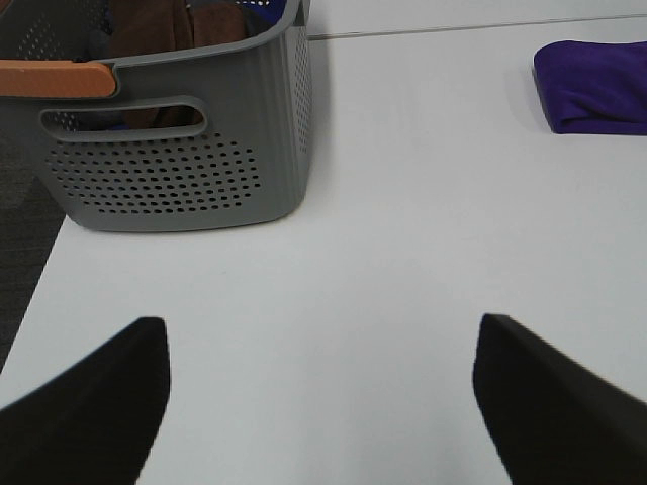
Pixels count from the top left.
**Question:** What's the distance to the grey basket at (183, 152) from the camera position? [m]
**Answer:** About 0.392m.

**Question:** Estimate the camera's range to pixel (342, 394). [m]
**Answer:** About 0.368m.

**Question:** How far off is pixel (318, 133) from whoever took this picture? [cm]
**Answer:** About 56.1cm.

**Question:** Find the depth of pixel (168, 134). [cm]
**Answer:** About 37.4cm.

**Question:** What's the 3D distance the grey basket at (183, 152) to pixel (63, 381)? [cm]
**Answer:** About 32.2cm.

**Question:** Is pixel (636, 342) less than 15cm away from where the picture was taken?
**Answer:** No.

